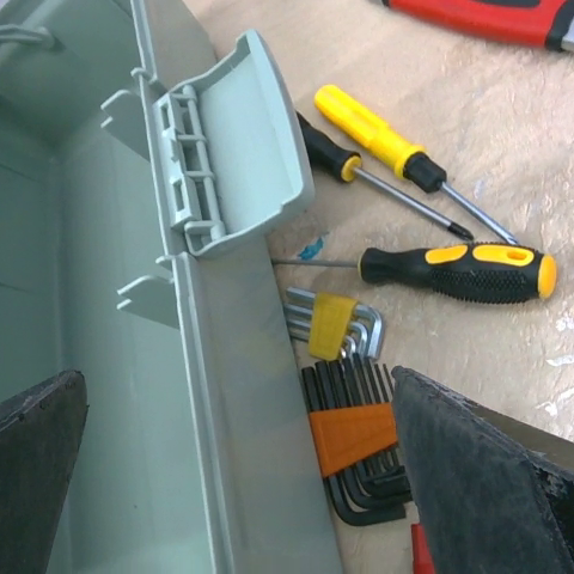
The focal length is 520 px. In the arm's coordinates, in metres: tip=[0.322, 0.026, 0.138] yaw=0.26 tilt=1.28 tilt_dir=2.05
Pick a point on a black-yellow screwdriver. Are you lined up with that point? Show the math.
Black-yellow screwdriver: at (474, 272)
Going straight down, the gripper lands at: (393, 433)
Gap right in the picture ~ 0.050 m
Gap up in the picture ~ 0.057 m
Picture right, in the arm's axes = (cos(yaw), sin(yaw)) = (cos(0.26), sin(0.26)) = (0.966, 0.257)
Picture up, in the arm's axes = (-sin(yaw), cos(yaw)) = (-0.257, 0.966)
Move = gap right * picture right + gap up * picture up = 0.050 * (0.966, 0.257) + 0.057 * (-0.257, 0.966) = (0.034, 0.068) m
Target = tip + move = (0.322, 0.026) + (0.034, 0.068) = (0.356, 0.094) m
Length of the move = sqrt(0.034**2 + 0.068**2) = 0.076 m
Lined up (within 0.02 m)? 0.076 >= 0.02, so no
